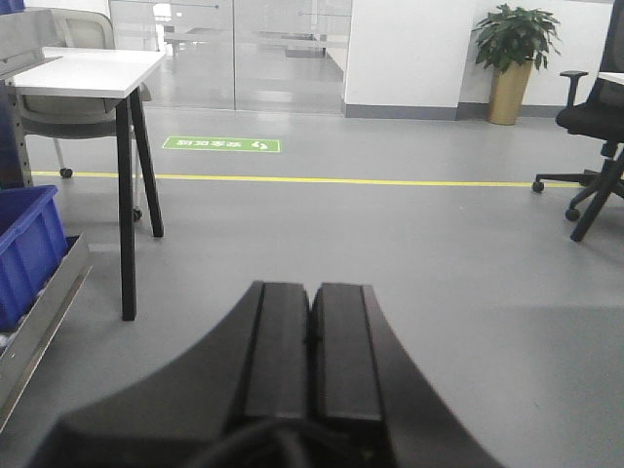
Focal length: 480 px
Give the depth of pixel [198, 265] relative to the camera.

about 6.1 ft

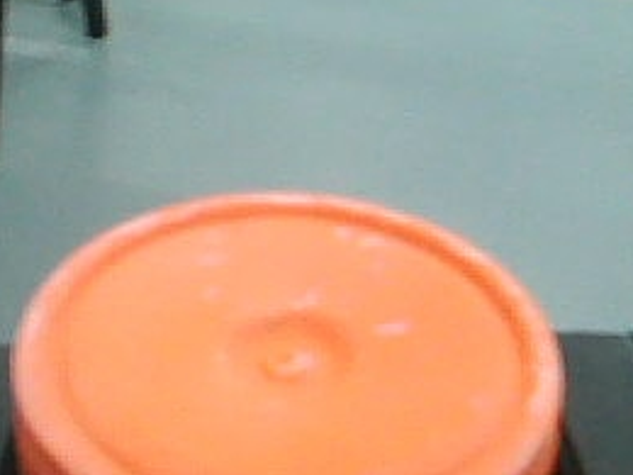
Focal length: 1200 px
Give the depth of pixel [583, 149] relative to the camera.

about 7.3 ft

